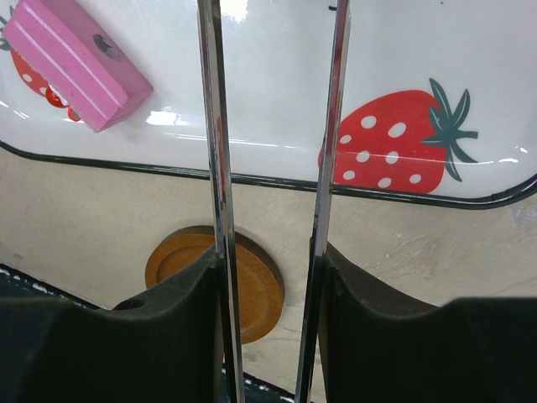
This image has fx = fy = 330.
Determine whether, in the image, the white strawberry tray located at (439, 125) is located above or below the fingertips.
Above
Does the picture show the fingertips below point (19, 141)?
Yes
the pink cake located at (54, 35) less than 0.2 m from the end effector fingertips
Yes
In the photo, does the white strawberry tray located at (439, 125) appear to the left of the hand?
No
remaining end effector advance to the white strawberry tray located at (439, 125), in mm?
65 mm
